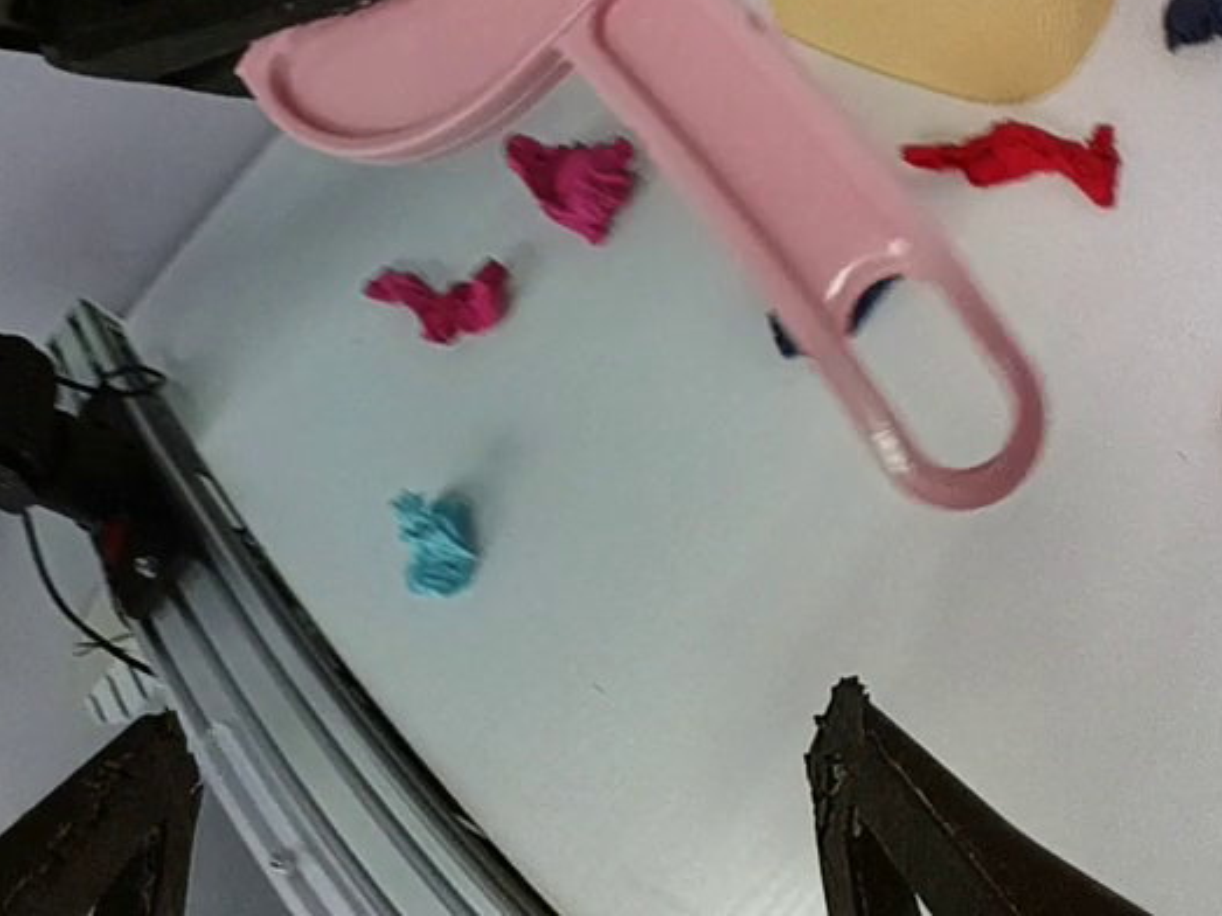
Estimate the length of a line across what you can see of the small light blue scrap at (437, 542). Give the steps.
Actual size ≈ 4.5 cm
Endpoints: (430, 501), (447, 596)
Size in pixels = √((447 - 430)² + (596 - 501)²) = 97 px
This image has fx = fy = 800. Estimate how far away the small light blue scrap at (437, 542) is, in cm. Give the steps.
Depth = focal length · actual size / size in pixels = 800 · 4.5 / 97 = 37.1 cm
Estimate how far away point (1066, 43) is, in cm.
30.2
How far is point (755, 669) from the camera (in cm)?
28.6
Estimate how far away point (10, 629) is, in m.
0.502
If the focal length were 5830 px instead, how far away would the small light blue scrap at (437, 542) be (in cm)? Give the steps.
Depth = focal length · actual size / size in pixels = 5830 · 4.5 / 97 = 270.5 cm
